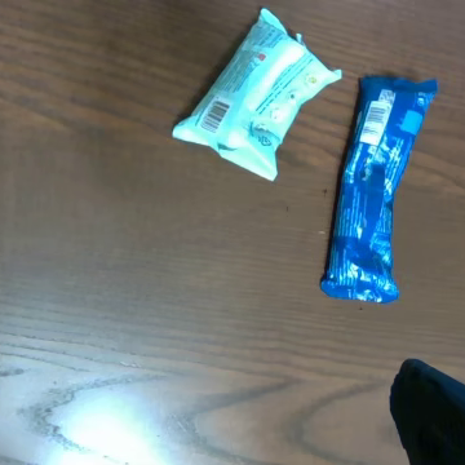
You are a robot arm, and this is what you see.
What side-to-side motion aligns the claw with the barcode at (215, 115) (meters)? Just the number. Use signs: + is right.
0.02

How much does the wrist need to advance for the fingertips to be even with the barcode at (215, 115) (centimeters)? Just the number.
25

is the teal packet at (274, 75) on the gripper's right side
Yep

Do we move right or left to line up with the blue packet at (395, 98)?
right

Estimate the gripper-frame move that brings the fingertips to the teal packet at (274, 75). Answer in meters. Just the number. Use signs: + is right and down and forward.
[0.06, -0.04, 0.27]

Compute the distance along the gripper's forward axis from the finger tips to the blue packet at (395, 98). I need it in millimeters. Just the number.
285

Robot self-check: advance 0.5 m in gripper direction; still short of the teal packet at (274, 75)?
Nope

